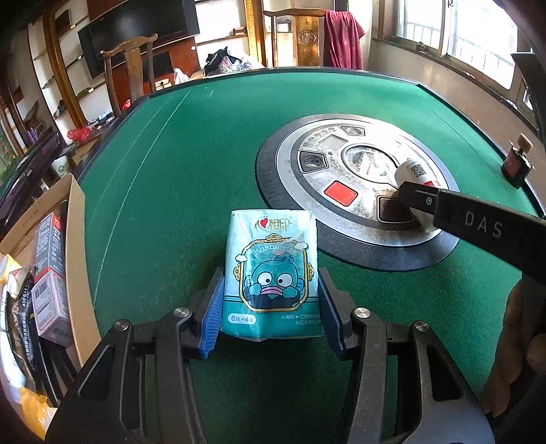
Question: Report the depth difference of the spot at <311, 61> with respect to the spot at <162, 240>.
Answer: 736 millimetres

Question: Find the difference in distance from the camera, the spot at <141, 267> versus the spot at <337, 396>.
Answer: 57 millimetres

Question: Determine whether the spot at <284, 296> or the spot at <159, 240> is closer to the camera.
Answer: The spot at <284, 296>

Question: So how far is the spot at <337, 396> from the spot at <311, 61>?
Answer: 1287 millimetres

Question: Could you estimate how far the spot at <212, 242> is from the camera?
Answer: 153 millimetres

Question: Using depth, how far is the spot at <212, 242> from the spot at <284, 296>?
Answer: 75 millimetres

